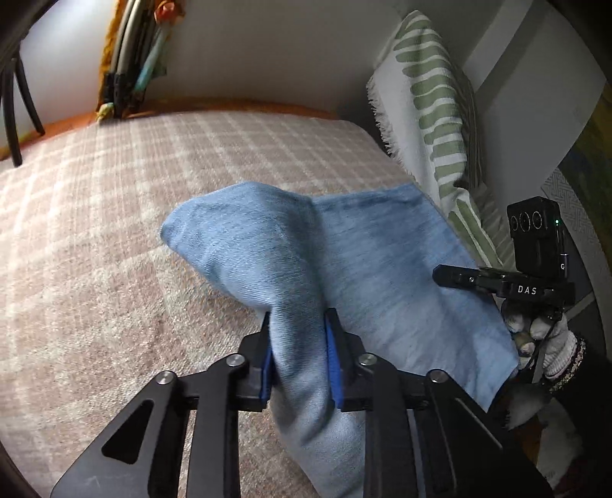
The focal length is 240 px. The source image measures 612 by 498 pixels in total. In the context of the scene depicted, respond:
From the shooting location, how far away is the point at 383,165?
1.410 feet

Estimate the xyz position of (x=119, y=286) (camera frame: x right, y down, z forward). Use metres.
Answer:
(-0.120, 0.020, 0.121)

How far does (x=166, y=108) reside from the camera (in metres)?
0.264

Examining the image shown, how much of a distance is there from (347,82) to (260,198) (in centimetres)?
54.4

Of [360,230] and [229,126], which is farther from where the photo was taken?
[229,126]

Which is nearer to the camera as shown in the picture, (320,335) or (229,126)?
(320,335)

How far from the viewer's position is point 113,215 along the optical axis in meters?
0.145

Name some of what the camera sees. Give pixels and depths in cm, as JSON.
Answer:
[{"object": "blue denim pants", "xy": [382, 268], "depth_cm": 18.2}, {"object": "checked bed cover", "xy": [114, 229], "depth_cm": 13.9}]

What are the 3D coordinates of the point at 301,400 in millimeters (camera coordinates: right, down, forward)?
(-1, 60, 85)

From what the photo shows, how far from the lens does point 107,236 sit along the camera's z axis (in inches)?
5.25

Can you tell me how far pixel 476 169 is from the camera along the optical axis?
0.699 meters

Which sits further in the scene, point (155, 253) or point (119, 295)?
point (155, 253)

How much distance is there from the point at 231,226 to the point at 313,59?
0.477 meters

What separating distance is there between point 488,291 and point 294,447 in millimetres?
217

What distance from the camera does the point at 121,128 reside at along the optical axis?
0.201 meters

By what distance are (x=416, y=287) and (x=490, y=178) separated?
1067 millimetres

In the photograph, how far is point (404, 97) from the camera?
444mm

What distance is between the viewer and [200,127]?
0.261m
